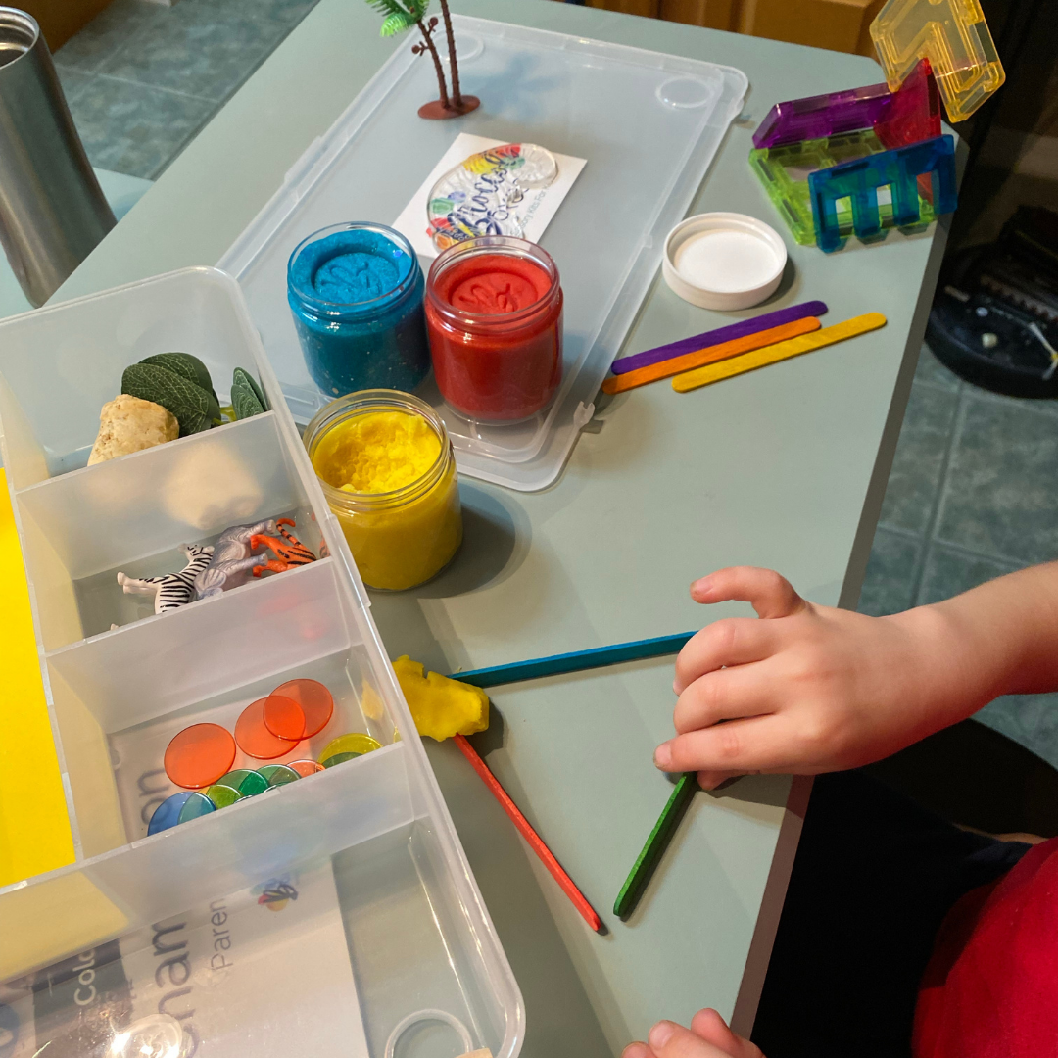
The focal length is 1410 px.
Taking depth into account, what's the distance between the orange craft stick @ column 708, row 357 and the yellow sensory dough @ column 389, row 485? 179 mm
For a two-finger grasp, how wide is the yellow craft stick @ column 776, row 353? 8 mm
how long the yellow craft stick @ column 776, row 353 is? 107 mm
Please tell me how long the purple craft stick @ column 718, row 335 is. 108 mm
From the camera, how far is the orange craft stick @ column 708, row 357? 674 mm
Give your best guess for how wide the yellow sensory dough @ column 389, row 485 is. 56 mm
